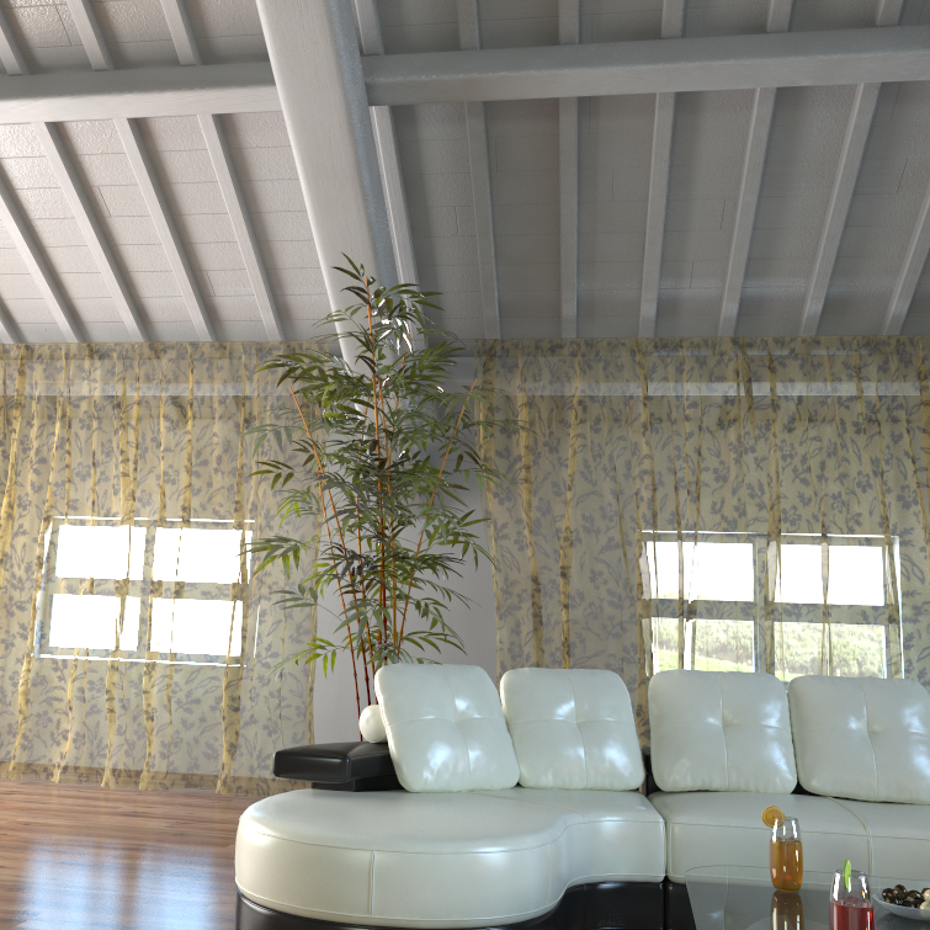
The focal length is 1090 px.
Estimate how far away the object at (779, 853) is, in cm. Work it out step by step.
Opposite edges: (777, 807), (789, 891)
Actual size ≈ 20.3 cm
Size in pixels = √((789 − 777)² + (891 − 807)²) = 85 px
Depth = focal length × actual size ÷ size in pixels = 1090 × 20.3 ÷ 85 = 260.3 cm
